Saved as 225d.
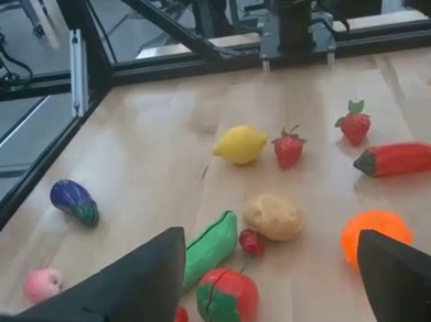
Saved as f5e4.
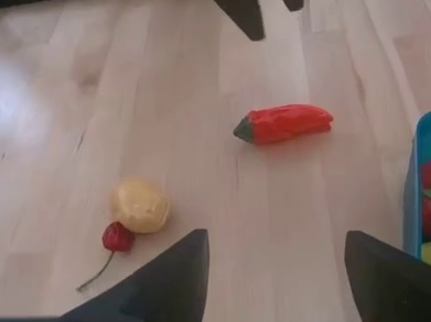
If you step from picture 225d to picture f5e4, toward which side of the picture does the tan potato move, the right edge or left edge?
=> left edge
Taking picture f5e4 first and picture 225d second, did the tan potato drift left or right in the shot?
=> right
